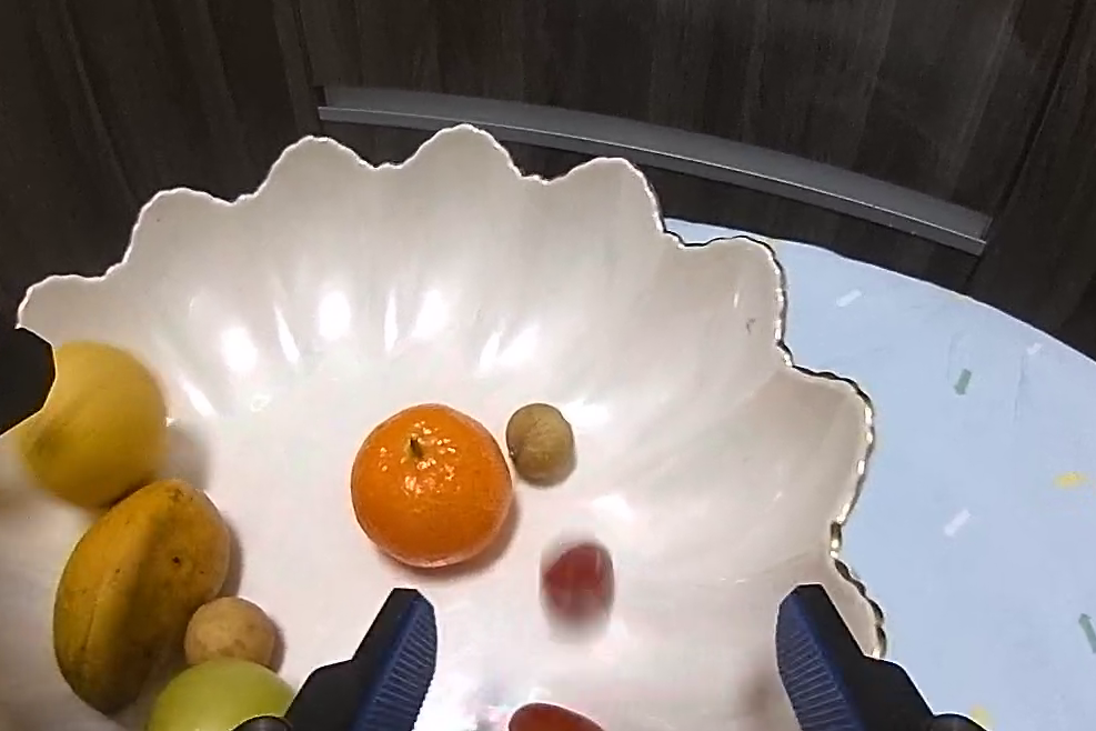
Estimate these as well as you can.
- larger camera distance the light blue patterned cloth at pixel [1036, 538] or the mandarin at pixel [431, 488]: light blue patterned cloth
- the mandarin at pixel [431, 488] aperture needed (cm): 4.6
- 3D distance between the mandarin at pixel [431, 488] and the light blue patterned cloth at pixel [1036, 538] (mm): 214
